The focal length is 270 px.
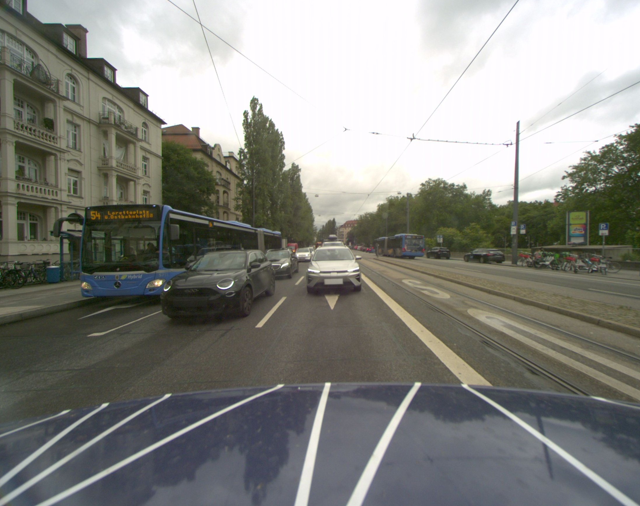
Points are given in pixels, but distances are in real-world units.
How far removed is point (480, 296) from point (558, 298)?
230cm

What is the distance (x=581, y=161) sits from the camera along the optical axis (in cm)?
4161

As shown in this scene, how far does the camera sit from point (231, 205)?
5513 centimetres

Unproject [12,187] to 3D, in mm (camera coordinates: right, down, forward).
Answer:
(-18495, -3948, 16663)

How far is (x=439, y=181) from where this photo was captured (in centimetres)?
6616

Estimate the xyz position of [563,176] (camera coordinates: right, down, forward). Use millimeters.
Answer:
(39543, -12301, 41744)

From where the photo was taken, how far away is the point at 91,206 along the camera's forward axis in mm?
23389

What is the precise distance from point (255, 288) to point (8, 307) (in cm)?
764

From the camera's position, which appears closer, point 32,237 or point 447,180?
point 32,237

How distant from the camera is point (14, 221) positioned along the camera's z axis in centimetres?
1672

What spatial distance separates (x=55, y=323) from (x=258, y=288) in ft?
16.2

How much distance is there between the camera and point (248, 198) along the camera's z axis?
40413mm

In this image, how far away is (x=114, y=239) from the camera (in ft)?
25.6

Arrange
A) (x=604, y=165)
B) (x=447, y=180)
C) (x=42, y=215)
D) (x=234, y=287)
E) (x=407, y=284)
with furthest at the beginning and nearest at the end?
(x=447, y=180) → (x=604, y=165) → (x=42, y=215) → (x=407, y=284) → (x=234, y=287)

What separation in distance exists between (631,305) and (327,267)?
816 cm

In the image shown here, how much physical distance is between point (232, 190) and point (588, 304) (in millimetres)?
56664

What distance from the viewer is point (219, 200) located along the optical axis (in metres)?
47.6

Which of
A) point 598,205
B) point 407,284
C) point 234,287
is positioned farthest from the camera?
point 598,205

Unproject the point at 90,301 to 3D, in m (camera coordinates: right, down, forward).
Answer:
(-6.34, 1.35, 7.61)

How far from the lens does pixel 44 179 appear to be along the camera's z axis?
1957 centimetres

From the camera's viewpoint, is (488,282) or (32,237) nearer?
(488,282)

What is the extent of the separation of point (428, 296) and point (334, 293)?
3017mm

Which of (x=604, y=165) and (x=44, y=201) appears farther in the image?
(x=604, y=165)
